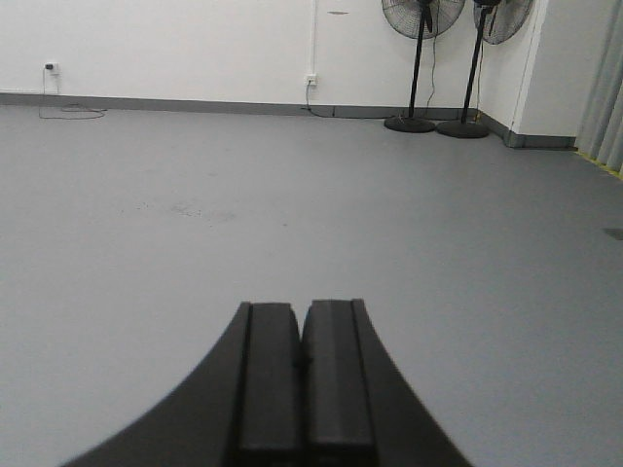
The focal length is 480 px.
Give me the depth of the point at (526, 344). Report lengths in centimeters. About 146 cm
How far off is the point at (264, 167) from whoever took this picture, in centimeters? About 280 cm
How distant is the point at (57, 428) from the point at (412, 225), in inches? About 62 in
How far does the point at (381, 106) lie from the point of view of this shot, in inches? About 153 in
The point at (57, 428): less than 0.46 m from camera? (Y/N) N
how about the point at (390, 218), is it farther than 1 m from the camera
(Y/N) Y
